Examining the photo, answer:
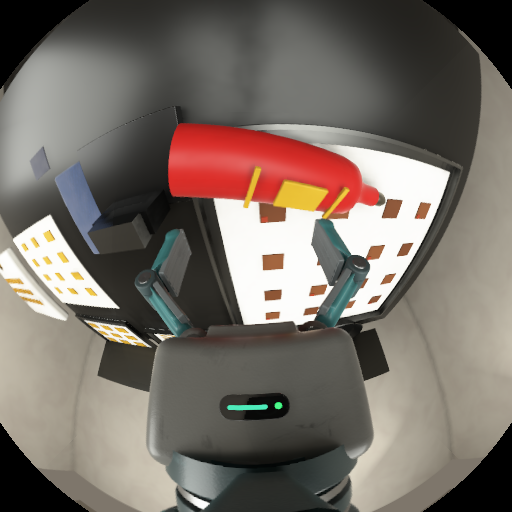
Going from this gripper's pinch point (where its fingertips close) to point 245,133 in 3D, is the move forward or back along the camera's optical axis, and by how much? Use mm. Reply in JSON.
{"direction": "forward", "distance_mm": 31}

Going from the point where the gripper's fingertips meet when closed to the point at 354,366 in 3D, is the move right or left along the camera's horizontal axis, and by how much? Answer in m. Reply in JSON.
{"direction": "right", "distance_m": 0.035}

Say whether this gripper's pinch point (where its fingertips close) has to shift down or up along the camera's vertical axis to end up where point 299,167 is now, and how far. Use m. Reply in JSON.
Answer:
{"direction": "up", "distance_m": 0.081}

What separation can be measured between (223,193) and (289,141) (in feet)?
0.322

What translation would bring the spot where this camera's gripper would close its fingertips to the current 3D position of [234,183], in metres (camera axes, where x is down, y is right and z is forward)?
(-0.060, -0.018, 0.046)

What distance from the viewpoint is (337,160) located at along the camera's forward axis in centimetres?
19.6

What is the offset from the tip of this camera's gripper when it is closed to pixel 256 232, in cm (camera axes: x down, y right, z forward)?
(-3.0, 0.6, 21.6)

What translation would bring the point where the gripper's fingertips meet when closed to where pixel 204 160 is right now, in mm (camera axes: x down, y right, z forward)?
(-78, -46, 23)

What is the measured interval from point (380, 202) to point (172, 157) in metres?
0.322

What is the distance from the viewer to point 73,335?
123.4 centimetres

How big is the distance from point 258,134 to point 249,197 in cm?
7.4

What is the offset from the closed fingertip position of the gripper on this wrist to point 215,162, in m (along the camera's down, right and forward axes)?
(-0.076, -0.035, 0.026)

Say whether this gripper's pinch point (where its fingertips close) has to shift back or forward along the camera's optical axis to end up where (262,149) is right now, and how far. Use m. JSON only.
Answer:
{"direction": "forward", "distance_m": 0.032}

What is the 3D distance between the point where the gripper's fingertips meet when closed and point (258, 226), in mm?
211

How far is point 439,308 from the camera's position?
1137 millimetres

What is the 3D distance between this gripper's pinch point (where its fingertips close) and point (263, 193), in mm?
84

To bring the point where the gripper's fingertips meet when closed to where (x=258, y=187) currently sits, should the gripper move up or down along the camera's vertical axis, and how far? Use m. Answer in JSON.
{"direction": "up", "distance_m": 0.059}

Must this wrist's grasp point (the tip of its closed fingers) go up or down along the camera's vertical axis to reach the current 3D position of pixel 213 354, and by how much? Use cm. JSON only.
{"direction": "down", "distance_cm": 4.6}

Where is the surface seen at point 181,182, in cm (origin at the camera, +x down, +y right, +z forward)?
(-7.6, -7.7, 16.9)

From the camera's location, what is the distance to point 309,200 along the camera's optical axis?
208mm
